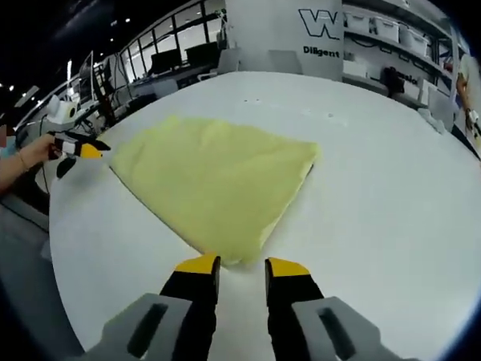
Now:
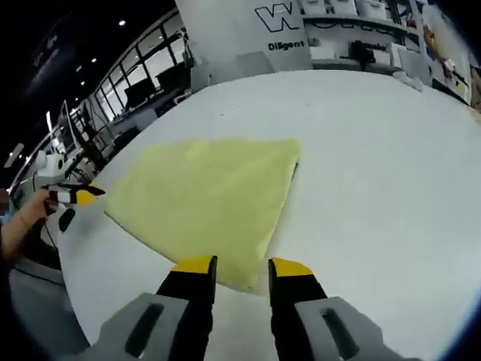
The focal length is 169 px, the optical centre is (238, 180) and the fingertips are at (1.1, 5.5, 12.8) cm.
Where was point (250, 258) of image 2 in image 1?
[251, 244]
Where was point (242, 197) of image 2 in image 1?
[253, 184]
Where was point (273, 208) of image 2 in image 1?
[280, 204]
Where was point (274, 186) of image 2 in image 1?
[285, 182]
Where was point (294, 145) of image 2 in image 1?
[313, 148]
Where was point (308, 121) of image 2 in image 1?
[329, 129]
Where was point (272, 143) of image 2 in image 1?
[291, 141]
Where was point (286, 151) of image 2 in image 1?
[304, 152]
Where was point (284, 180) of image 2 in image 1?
[296, 179]
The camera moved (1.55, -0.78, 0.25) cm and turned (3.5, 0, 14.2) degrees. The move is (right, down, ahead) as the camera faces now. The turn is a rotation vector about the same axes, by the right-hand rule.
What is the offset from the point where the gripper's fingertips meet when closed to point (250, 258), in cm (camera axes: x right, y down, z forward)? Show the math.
Match in image 1: (251, 244)
Lens distortion: small
Corrected for the turn = (251, 244) rotated by (-3.5, 0, -14.2) degrees = (268, 251)
Disparity in x = 268 − 250 = 18 px
Pixels from centre = 268 − 238 = 30 px
Depth = (focal length × move right − pixels from centre × move ahead) / disparity = (169 × 1.55 − 30 × 0.25) / 18 = (261.95 − 7.5) / 18 = 254.45 / 18 = 14.1 cm
Right of the camera ≈ 1.1 cm
Down from the camera ≈ 7.0 cm
From the fingertips = (right, down, depth) − fingertips = (1.1, 7.0, 14.1) − (1.1, 5.5, 12.8) = (0.0, 1.5, 1.3) cm
Between the fingers? maybe
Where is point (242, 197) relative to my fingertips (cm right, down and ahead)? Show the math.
Match in image 1: (253, 184)
Lens distortion: small
Corrected for the turn = (253, 184) rotated by (-3.5, 0, -14.2) degrees = (255, 190)
Disparity in x = 255 − 242 = 13 px
Pixels from centre = 255 − 238 = 17 px
Depth = (focal length × move right − pixels from centre × move ahead) / disparity = (169 × 1.55 − 17 × 0.25) / 13 = (261.95 − 4.25) / 13 = 257.7 / 13 = 19.8 cm
Right of the camera = (x − centre x) × depth / focal length = (242 − 238) × 19.8 / 169 = 0.5 cm
Down from the camera = (y − centre y) × depth / focal length = (197 − 180) × 19.8 / 169 = 2.0 cm
From the fingertips = (right, down, depth) − fingertips = (0.5, 2.0, 19.8) − (1.1, 5.5, 12.8) = (-0.6, -3.5, 7.0) cm
Between the fingers? no
